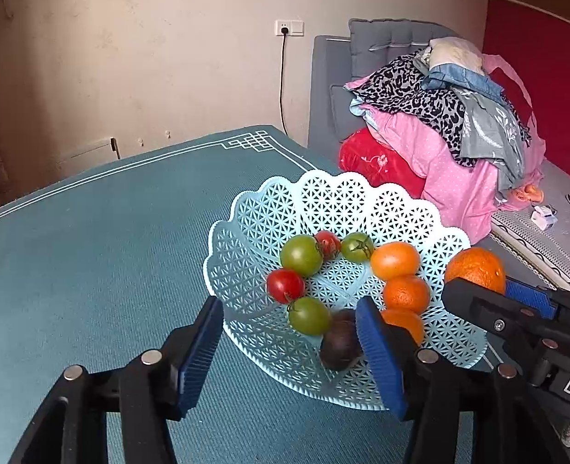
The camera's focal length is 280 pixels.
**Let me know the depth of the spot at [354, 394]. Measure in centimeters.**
12.9

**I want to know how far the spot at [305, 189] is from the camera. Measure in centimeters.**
26.4

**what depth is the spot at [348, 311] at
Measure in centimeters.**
18.8

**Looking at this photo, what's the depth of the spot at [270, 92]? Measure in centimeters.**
140.5

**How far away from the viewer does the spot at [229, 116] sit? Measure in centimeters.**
136.4

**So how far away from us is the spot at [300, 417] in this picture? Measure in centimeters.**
15.6

